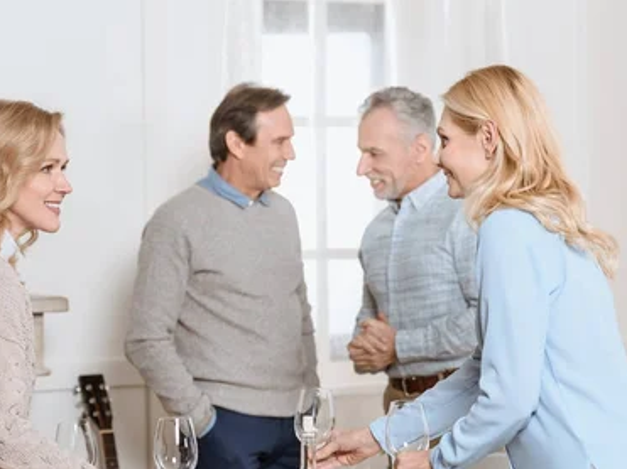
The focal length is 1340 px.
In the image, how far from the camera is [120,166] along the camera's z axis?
4365 mm

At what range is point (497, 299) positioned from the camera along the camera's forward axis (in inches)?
85.9

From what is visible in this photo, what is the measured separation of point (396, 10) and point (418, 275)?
4.06 ft

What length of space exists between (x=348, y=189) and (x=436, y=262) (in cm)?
93

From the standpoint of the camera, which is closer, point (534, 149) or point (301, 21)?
point (534, 149)

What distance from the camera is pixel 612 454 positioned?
2143 millimetres

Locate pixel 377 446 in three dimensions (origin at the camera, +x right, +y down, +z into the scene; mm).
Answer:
(120, 397, 2512)

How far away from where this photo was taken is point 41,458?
7.33 ft

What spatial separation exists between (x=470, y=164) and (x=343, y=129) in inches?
89.9

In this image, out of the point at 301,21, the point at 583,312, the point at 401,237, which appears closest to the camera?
the point at 583,312

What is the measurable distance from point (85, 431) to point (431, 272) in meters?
1.67

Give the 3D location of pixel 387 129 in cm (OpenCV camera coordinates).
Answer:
(21, -31, 389)

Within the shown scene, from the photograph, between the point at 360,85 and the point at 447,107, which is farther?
the point at 360,85

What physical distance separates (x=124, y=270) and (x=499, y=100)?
7.57 feet

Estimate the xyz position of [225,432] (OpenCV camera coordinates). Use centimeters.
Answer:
(-25, 56, 376)

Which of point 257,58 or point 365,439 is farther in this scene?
point 257,58

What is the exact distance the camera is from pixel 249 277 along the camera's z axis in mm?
3818

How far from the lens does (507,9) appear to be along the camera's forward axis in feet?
16.2

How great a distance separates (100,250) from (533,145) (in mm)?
2334

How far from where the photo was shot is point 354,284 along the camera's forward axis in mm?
4635

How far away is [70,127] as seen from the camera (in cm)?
428

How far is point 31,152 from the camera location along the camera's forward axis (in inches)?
96.3

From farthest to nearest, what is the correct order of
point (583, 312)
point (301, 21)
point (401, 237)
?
point (301, 21) → point (401, 237) → point (583, 312)
